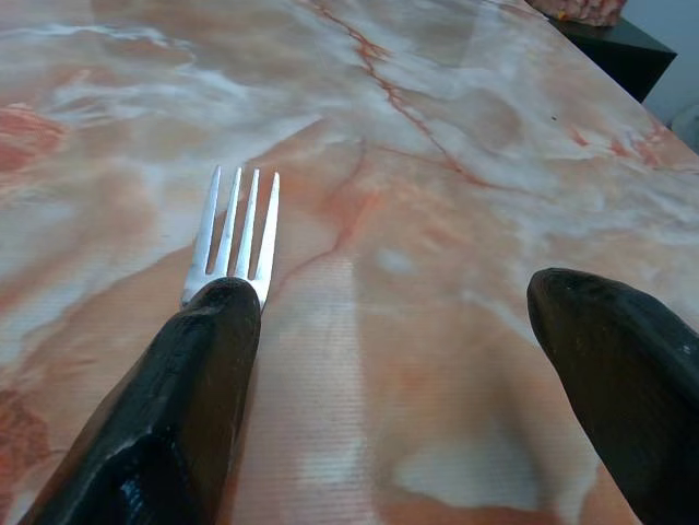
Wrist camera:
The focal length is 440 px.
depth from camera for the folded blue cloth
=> The camera can't see the folded blue cloth from here.
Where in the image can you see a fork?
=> [226, 247]
